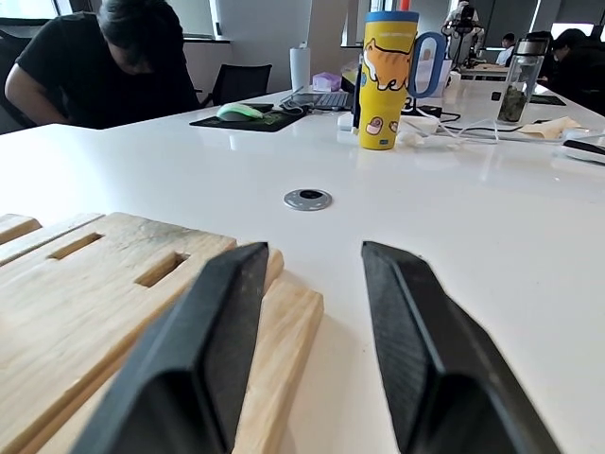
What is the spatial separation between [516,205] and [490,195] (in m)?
0.033

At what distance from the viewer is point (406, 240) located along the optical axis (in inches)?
10.43

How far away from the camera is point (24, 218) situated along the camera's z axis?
10.27 inches

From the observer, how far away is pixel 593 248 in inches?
9.97

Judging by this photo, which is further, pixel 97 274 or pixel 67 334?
pixel 97 274

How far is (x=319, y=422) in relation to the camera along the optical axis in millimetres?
134

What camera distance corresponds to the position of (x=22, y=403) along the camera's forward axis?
11.0 centimetres

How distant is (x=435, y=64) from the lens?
0.478m

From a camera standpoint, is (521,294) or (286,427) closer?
(286,427)

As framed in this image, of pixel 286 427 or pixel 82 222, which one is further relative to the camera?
pixel 82 222

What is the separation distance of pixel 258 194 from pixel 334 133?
357 millimetres

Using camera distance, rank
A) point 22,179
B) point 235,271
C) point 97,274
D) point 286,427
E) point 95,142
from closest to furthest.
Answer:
point 235,271 → point 286,427 → point 97,274 → point 22,179 → point 95,142

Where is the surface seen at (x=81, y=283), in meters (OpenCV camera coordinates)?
(-0.135, 0.025, 0.171)

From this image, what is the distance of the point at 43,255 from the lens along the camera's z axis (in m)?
0.195

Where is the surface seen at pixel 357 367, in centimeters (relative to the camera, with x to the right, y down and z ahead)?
(2.8, 7.0, 15.7)

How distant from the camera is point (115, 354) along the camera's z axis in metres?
0.134

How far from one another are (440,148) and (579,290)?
0.389 m

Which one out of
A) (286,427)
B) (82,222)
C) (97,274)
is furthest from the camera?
(82,222)

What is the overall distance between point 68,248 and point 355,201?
0.269 metres

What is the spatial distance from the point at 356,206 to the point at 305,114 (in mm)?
626

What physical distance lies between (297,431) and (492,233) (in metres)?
0.252

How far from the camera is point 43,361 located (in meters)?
0.125

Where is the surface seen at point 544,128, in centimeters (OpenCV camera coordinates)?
(50.7, -24.1, 61.2)
